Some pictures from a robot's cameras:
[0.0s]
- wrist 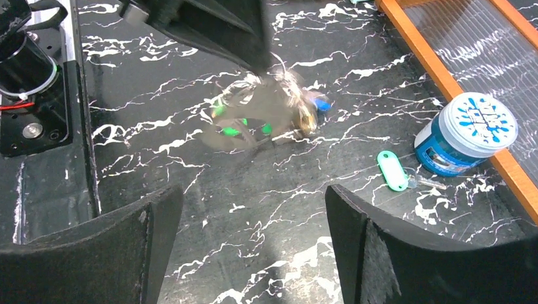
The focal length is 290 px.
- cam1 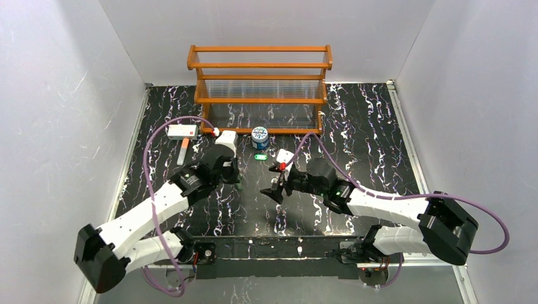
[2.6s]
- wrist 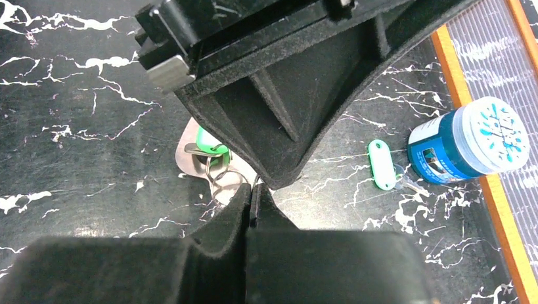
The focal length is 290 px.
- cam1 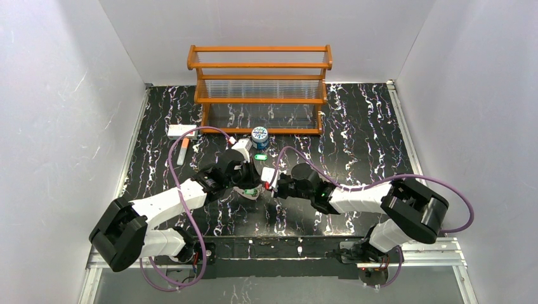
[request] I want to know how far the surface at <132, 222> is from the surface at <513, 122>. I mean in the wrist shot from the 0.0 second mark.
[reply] 33 cm
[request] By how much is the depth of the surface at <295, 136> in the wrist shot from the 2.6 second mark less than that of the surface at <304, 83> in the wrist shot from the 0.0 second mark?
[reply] 25 cm
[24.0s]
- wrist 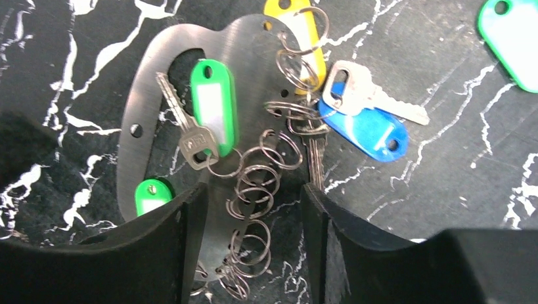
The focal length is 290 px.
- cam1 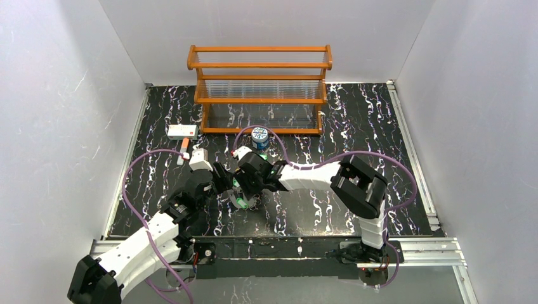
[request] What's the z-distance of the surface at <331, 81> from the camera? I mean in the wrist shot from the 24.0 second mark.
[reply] 13 cm
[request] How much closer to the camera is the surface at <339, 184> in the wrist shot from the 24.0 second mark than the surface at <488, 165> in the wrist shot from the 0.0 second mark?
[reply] 18 cm
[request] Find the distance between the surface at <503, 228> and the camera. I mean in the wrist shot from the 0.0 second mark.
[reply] 29 cm
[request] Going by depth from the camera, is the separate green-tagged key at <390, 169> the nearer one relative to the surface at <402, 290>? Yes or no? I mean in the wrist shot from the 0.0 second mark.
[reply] No
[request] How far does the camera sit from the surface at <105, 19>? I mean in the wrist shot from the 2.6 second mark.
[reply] 22 cm
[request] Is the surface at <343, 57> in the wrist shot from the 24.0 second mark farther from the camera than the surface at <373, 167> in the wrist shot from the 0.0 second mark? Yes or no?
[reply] No
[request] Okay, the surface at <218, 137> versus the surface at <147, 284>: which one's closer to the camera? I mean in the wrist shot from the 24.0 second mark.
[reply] The surface at <147, 284>
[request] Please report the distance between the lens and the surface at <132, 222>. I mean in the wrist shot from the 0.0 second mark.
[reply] 9 cm
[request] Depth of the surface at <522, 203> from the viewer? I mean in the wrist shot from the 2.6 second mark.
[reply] 32 cm
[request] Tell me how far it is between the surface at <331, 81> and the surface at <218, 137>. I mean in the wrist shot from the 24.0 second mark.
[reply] 6 cm
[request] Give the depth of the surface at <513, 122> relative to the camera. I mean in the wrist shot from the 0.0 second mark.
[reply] 27 cm
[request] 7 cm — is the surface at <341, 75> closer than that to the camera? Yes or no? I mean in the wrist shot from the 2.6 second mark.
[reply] No
